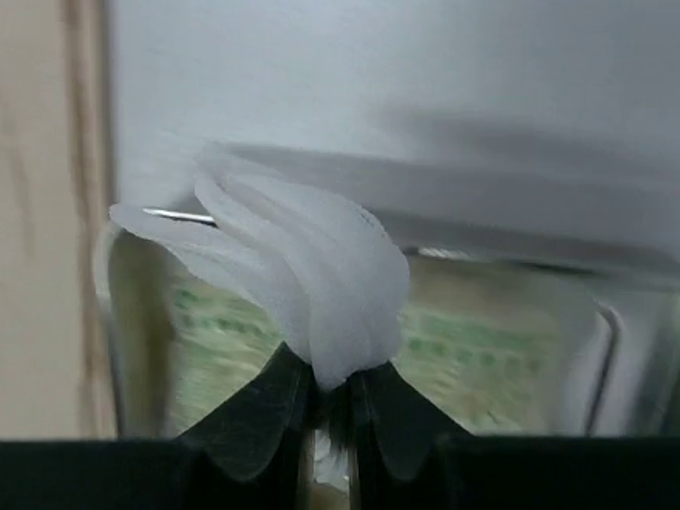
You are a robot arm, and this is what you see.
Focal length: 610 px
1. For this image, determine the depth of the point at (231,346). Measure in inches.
Depth: 10.0 in.
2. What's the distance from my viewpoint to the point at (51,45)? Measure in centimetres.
Maybe 23.9 cm.
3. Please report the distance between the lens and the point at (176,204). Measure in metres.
Maybe 0.256 m.
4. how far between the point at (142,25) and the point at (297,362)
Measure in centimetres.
roughly 17.2 cm
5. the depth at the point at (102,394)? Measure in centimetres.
The depth is 30.6 cm.
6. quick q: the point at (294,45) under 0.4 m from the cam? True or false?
True
